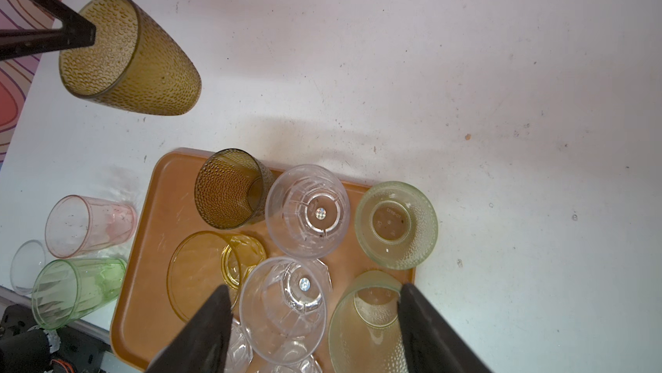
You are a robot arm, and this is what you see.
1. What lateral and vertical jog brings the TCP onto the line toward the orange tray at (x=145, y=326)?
22.5 centimeters left, then 27.9 centimeters down
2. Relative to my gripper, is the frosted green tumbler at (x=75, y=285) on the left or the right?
left
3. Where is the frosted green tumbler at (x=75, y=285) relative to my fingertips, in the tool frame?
29.1 centimeters left, then 20.1 centimeters down, then 16.2 centimeters forward
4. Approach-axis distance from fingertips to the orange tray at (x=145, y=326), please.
16.0 centimeters
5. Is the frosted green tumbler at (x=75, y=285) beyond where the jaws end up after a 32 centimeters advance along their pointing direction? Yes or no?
no
